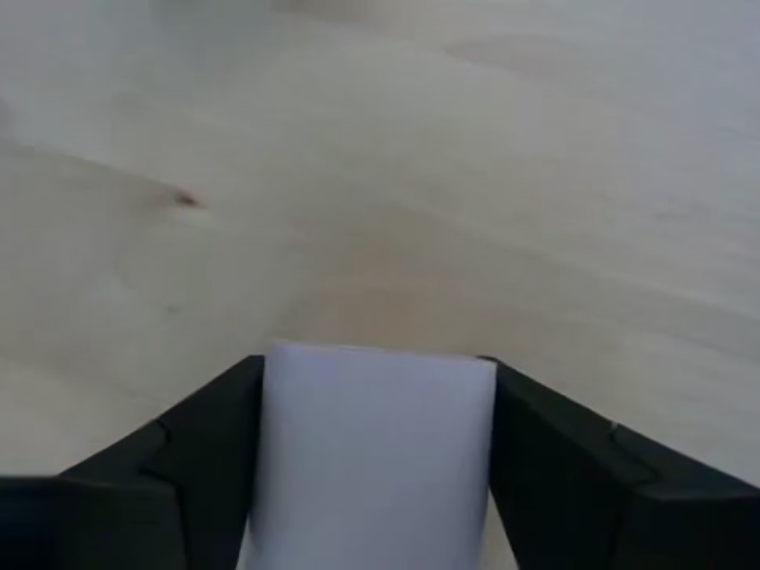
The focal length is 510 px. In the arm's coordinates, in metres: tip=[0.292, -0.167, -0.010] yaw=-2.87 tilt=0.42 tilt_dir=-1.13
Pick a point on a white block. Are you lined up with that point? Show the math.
White block: pixel (379, 459)
Spot straight below the gripper: (365, 379)
Offset right in the image ≈ 0.002 m
Offset up in the image ≈ -0.011 m
Image right, in the arm's axes = (cos(yaw), sin(yaw)) = (cos(-2.87), sin(-2.87)) = (-0.963, -0.268)
Image up, in the arm's axes = (-sin(yaw), cos(yaw)) = (0.268, -0.963)
Move = offset right × image right + offset up × image up = 0.002 × (-0.963, -0.268) + (-0.011) × (0.268, -0.963) = (-0.005, 0.010) m
Target = tip + move = (0.292, -0.167) + (-0.005, 0.010) = (0.287, -0.157) m
Length of the move = √((-0.005)² + 0.010²) = 0.011 m
Lined up (within 0.02 m)? 0.011 < 0.02, so yes
